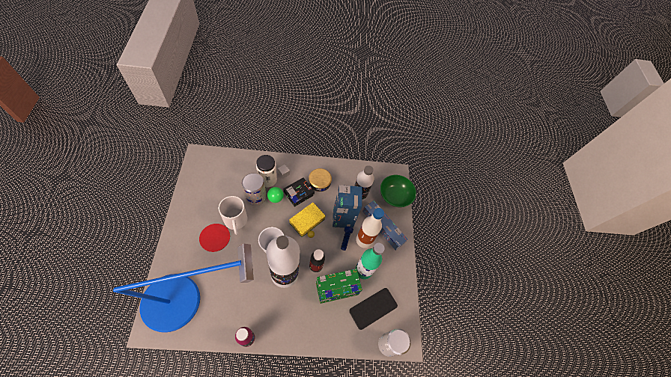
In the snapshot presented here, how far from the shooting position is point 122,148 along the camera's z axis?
2.018 metres

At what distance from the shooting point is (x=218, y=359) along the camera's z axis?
1.554 m

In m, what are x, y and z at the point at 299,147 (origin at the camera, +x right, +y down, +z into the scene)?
(-0.230, -0.258, 2.160)

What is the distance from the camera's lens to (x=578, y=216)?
2145 mm

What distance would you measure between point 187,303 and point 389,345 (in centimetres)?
60.1

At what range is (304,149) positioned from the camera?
2.157m

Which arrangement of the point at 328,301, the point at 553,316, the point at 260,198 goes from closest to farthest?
the point at 328,301, the point at 260,198, the point at 553,316

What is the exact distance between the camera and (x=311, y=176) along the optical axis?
4.110 ft

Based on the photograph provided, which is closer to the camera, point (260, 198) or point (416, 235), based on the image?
point (260, 198)

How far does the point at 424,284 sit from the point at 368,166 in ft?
3.228

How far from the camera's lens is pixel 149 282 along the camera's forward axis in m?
0.815

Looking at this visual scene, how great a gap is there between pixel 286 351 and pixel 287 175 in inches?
23.45

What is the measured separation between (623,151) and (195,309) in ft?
7.433

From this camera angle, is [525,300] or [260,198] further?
[525,300]

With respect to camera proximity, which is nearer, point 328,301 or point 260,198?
point 328,301

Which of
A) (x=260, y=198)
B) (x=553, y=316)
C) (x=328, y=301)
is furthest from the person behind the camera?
(x=553, y=316)

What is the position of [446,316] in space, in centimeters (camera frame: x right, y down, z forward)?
(57.4, 65.9, 176.0)

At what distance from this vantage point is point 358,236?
45.36 inches

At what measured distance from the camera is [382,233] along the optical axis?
3.955 ft

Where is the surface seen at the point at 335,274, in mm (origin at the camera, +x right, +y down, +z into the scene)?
(-1, 266, 1049)

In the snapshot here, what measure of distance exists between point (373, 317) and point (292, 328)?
252 mm

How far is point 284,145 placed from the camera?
7.075 ft

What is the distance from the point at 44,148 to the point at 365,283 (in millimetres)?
2034
